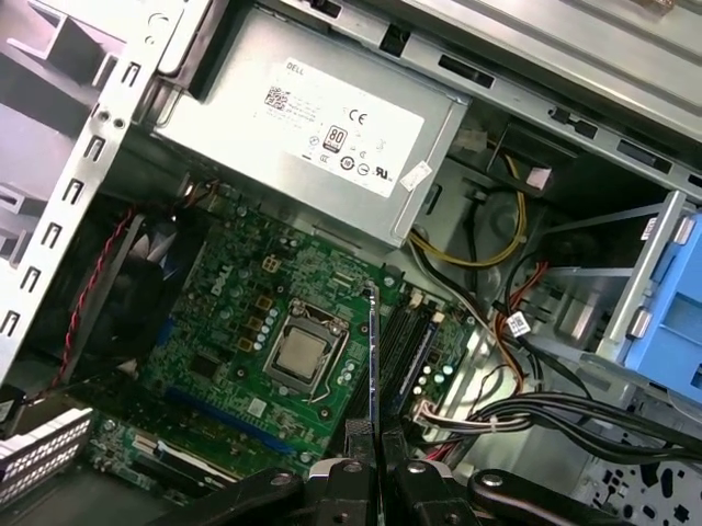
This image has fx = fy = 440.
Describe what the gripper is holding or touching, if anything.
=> The gripper is holding a thin, narrow strip seen edge-on, which looks like a memory module.
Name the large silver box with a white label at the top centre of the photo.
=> Computer power supply
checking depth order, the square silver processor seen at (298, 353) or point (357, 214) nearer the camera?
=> Point (357, 214) is the nearer one.
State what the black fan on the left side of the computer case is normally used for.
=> It is used to move air through the case to keep the computer's parts cool.
